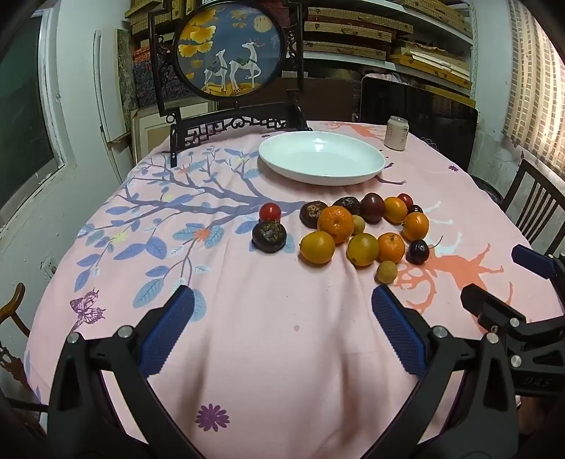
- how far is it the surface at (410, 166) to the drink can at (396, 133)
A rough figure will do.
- About 124 millimeters, straight-line.
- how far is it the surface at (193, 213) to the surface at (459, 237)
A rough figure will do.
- About 423 millimeters, straight-line.
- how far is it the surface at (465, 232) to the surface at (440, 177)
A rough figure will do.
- About 197 millimeters, straight-line.
